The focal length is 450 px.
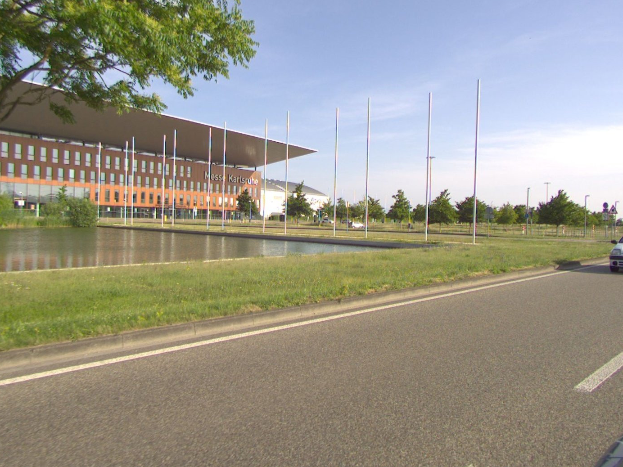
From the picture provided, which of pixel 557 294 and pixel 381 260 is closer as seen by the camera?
pixel 557 294

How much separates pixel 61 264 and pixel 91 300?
5.10 m

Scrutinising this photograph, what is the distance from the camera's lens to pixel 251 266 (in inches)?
597

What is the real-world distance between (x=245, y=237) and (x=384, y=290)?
36889 millimetres

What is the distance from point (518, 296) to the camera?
9616 mm

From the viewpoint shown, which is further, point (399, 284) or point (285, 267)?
point (285, 267)

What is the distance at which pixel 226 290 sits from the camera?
11212 mm

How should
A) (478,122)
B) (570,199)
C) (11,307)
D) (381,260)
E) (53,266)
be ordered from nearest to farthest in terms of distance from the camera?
(11,307) < (53,266) < (381,260) < (478,122) < (570,199)

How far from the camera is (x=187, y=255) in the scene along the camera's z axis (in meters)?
16.7

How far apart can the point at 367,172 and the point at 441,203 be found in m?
41.4

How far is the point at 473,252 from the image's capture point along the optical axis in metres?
25.7

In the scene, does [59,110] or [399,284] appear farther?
[59,110]

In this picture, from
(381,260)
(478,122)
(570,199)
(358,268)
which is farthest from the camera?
(570,199)

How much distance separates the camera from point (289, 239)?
137 feet

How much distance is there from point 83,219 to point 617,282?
6099 centimetres

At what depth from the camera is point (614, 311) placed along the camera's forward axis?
26.9ft

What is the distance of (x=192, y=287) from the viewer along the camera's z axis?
11.3 meters

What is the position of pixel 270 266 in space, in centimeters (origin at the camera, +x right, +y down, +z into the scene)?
(-141, 108, 1512)

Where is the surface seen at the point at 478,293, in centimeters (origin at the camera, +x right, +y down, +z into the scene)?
(348, 121, 981)

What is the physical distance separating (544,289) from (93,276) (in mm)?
11232

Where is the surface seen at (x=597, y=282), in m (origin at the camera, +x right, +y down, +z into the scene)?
(7.09, 1.17, 11.91)

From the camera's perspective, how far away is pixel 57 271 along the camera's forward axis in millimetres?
12399

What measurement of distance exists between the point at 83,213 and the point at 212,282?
54.3m
